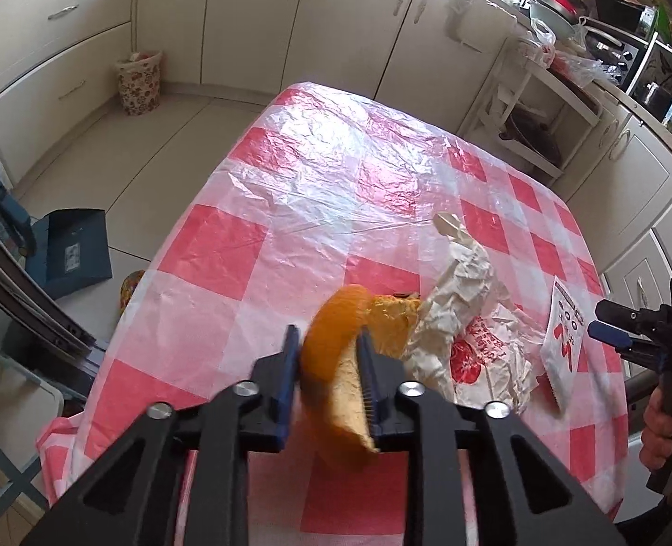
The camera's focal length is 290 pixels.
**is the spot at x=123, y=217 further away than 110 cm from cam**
no

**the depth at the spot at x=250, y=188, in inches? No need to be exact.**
about 8 in

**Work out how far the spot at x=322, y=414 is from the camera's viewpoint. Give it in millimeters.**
about 91 mm

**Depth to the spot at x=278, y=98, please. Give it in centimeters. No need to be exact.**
about 28 cm

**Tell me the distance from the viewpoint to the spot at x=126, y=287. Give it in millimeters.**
about 471 mm

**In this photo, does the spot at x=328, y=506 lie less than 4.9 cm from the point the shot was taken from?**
no

